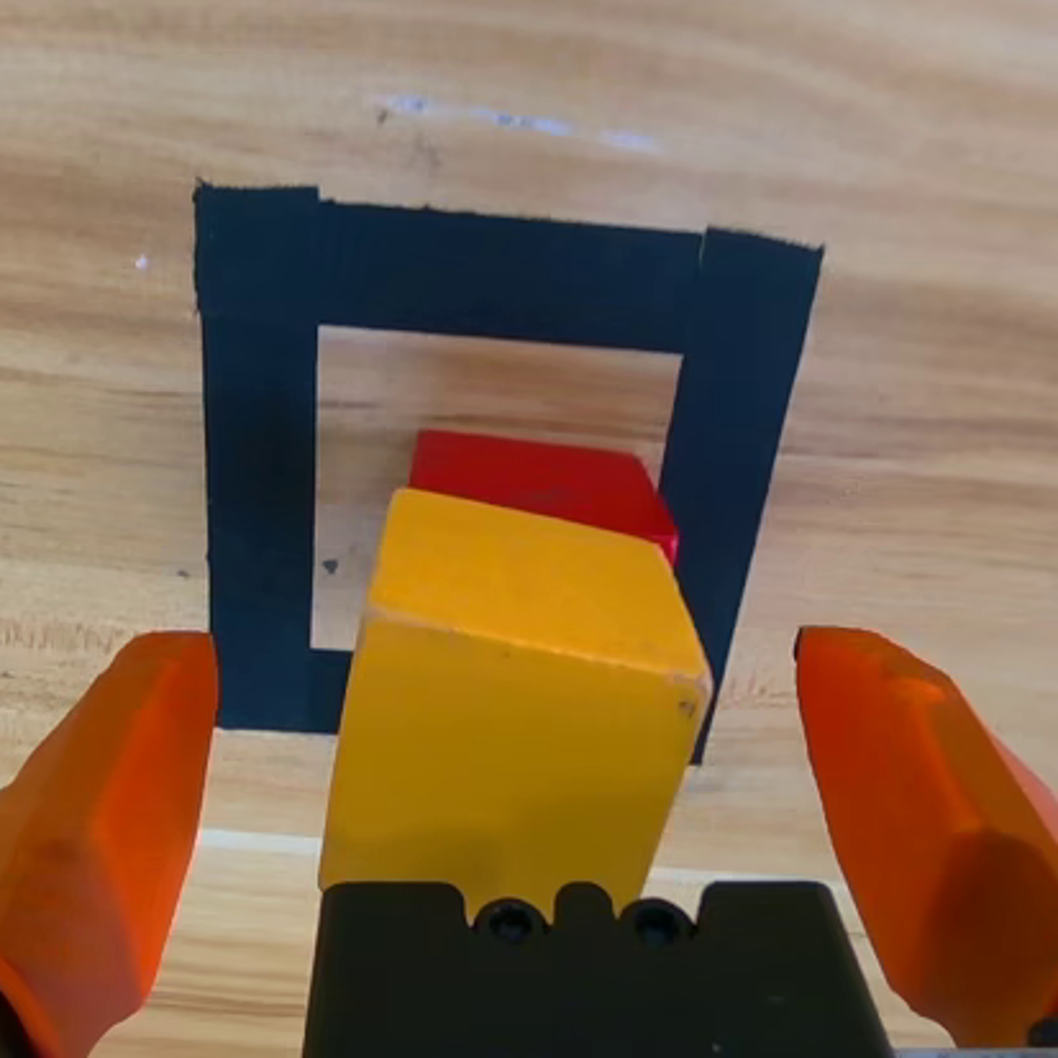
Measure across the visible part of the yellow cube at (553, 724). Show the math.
Actual size ~ 3.8 cm
Endpoints: (350, 684), (690, 752)
Apparent size = sqrt((690 - 350)**2 + (752 - 684)**2) = 347 px
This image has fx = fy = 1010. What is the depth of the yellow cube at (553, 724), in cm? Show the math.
Depth = focal length * actual size / apparent size = 1010 * 3.8 / 347 = 11.1 cm
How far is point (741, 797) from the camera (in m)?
0.212
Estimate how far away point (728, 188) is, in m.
0.159
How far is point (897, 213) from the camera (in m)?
0.160
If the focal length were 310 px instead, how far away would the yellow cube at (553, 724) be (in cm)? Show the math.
Depth = focal length * actual size / apparent size = 310 * 3.8 / 347 = 3.4 cm
